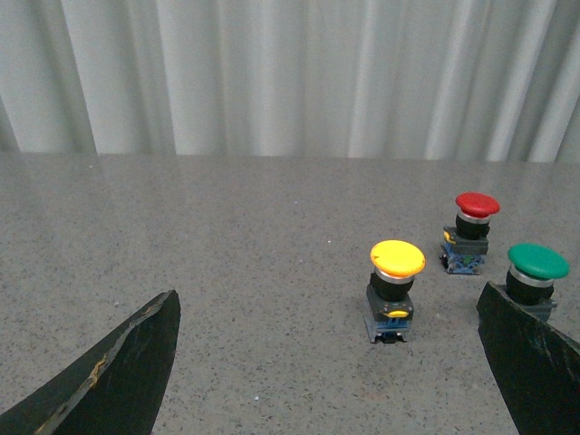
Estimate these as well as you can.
quick one: does the yellow button at (397, 258) move right or left to get to the green-capped button at (538, 262)?
(A) right
(B) left
-> (A)
The gripper's maximum opening is 15 mm. Is the yellow button at (397, 258) narrow enough to go between the fingers?
(A) No
(B) Yes
-> (A)
Is the red-capped button at (476, 204) less than 80 mm wide?
(A) No
(B) Yes
-> (B)
As the camera sees it, how much left or right, up or down, and forward or back does the red-capped button at (476, 204) need to travel to get to the yellow button at (397, 258)?
(A) 92 mm left; 42 mm up; 67 mm back
(B) 92 mm right; 42 mm down; 67 mm back
(C) 92 mm right; 42 mm up; 67 mm back
(D) 92 mm left; 42 mm down; 67 mm back
-> (D)
